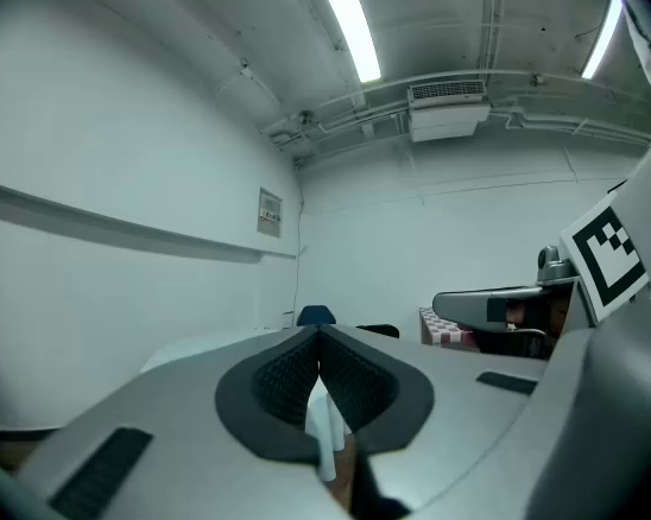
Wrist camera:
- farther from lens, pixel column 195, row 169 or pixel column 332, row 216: Pixel column 332, row 216
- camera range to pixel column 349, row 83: 134 cm
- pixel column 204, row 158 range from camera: 116 cm
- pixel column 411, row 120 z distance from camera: 158 cm
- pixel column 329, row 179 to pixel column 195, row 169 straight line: 183 cm
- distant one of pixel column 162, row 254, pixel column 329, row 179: Pixel column 329, row 179
